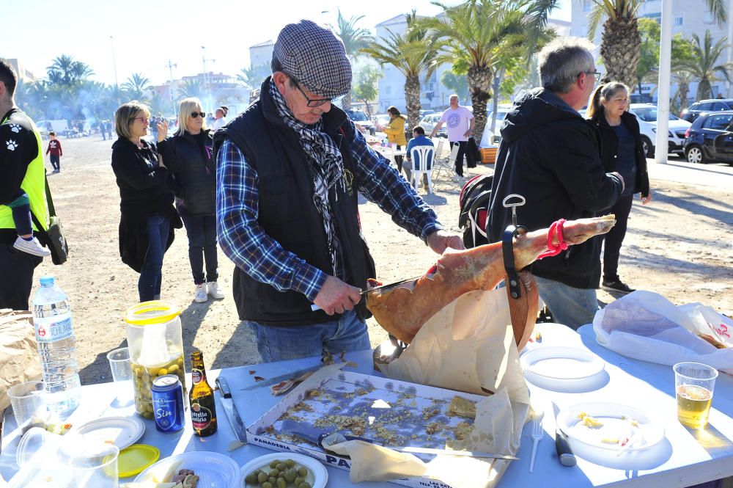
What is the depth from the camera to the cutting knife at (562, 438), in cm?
154.6
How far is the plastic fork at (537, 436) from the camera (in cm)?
165.2
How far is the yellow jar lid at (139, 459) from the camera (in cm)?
160.8
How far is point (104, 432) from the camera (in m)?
1.765
